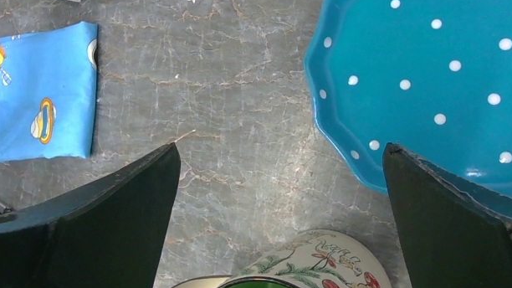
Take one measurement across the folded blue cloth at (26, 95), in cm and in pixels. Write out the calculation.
True size ≈ 14.6 cm
Edge pixels: (26, 33), (26, 158)
Size in pixels = 158 - 33 = 125 px
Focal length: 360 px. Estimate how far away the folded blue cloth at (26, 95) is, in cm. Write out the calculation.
Distance = focal length × true size / size in pixels = 360 × 14.6 / 125 = 42.0 cm
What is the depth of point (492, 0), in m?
0.240
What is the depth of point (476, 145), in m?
0.238
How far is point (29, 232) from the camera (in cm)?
6.3
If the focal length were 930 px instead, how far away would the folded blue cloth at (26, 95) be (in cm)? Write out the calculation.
Distance = focal length × true size / size in pixels = 930 × 14.6 / 125 = 108.6 cm
